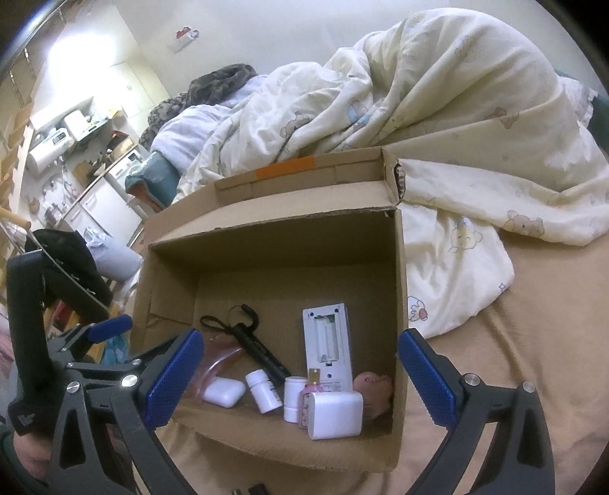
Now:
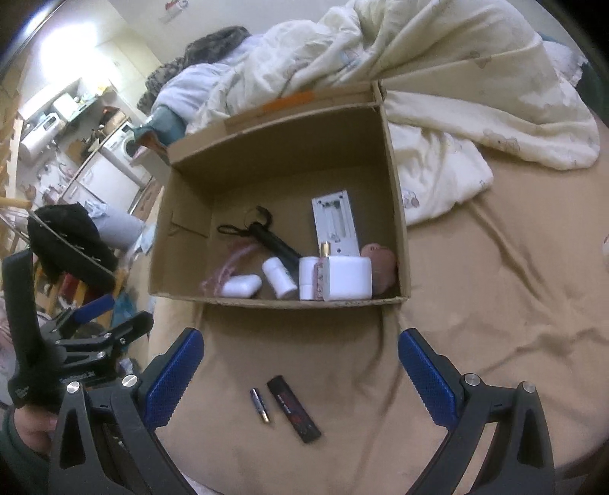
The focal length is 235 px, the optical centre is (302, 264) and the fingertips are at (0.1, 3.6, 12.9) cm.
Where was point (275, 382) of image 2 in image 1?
[255, 489]
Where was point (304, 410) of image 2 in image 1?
out of view
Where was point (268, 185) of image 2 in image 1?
[258, 276]
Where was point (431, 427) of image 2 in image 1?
out of view
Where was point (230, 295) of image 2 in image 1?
[211, 401]
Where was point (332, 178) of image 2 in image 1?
[329, 278]
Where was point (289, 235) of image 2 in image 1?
[276, 343]
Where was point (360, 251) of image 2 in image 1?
[353, 380]
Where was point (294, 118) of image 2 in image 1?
[288, 218]
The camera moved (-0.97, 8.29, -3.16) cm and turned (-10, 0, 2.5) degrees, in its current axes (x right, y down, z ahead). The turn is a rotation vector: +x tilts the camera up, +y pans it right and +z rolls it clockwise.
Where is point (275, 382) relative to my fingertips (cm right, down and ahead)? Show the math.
Same point in image 1: (255, 489)
Lens distortion: too large to triangulate
Depth ≈ 22.3 cm
Right of the camera ≈ -2.9 cm
Down from the camera ≈ 12.4 cm
Offset = (right, down, depth) − fingertips = (-2.9, 12.4, 22.3) − (0.1, 3.6, 12.9) = (-3.0, 8.8, 9.4) cm
Between the fingers? no
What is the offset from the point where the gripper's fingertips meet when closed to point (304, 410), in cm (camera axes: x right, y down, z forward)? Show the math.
Same point in image 1: out of view, so can't triangulate
Depth ≈ 20.0 cm
Right of the camera ≈ 0.1 cm
Down from the camera ≈ 14.5 cm
Offset = (right, down, depth) − fingertips = (0.1, 14.5, 20.0) − (0.1, 3.6, 12.9) = (0.0, 10.9, 7.1) cm
Between the fingers? no
